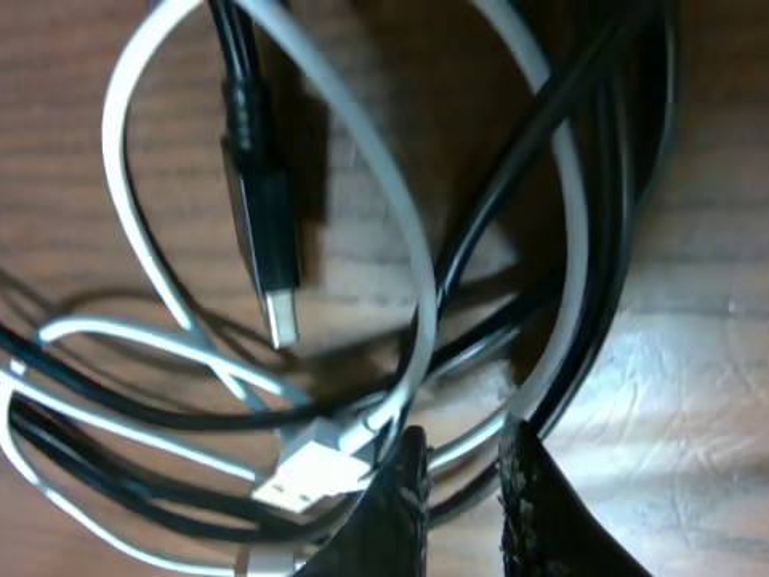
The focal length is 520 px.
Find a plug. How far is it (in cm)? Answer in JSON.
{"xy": [319, 472], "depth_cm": 10.4}
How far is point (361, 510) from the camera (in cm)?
6.9
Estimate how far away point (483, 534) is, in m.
0.13
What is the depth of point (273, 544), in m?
0.15
